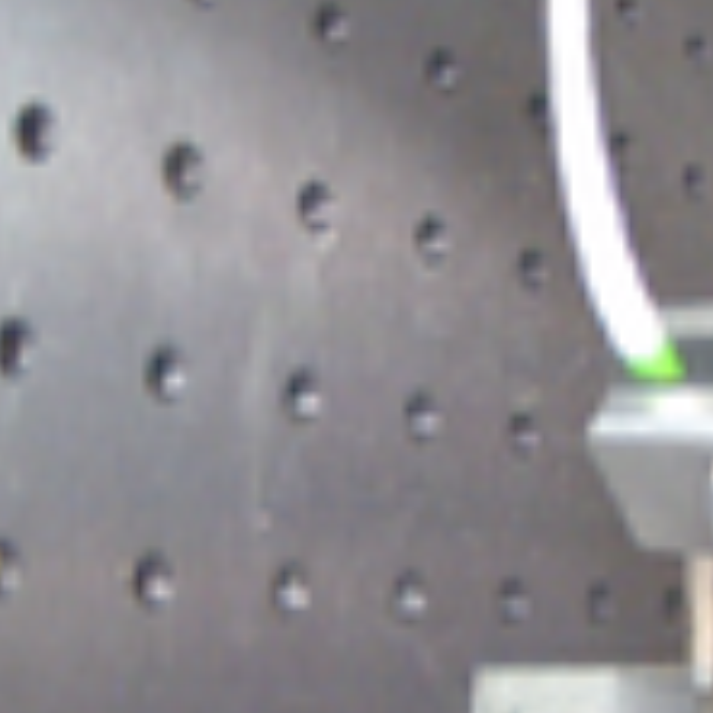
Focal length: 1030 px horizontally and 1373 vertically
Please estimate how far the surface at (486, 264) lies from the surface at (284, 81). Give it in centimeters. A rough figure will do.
5 cm

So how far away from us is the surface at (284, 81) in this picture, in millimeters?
170 mm

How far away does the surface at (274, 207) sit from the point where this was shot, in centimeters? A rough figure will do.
17 cm

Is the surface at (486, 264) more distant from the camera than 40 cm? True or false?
false

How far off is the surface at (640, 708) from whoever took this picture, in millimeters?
198 mm

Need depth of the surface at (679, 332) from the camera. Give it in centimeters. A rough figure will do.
14 cm

